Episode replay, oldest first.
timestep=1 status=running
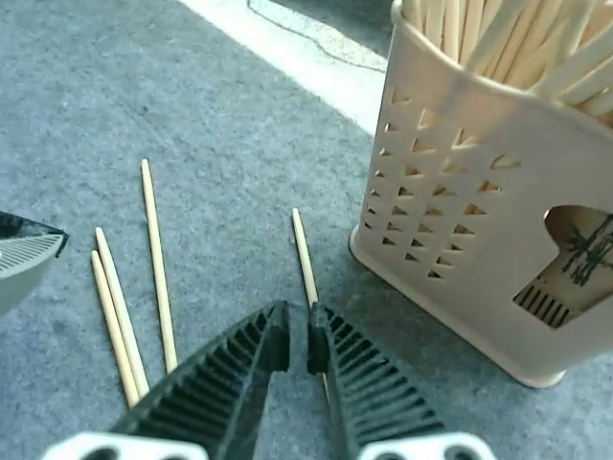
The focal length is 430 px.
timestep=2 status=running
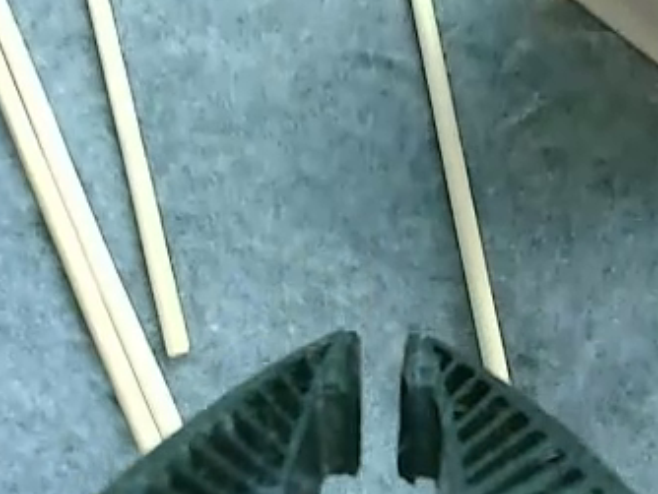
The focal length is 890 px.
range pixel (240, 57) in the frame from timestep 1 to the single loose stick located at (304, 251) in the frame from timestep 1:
0.205 m
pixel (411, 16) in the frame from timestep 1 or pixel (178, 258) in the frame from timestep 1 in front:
Pixel (411, 16) in the frame from timestep 1
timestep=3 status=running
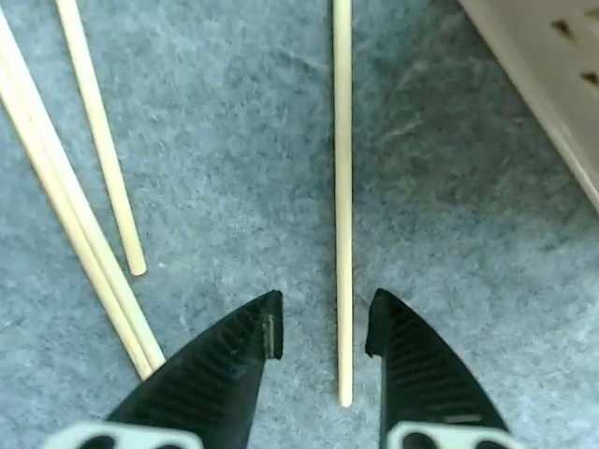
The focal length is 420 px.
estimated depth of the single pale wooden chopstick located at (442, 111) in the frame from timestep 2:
0.233 m
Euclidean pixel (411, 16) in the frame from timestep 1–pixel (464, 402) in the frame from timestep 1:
0.189 m
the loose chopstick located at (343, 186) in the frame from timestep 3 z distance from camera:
0.149 m
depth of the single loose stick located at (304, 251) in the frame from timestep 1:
0.270 m
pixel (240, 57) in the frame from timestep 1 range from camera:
0.378 m
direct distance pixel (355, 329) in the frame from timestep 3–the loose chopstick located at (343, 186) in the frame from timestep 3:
0.058 m
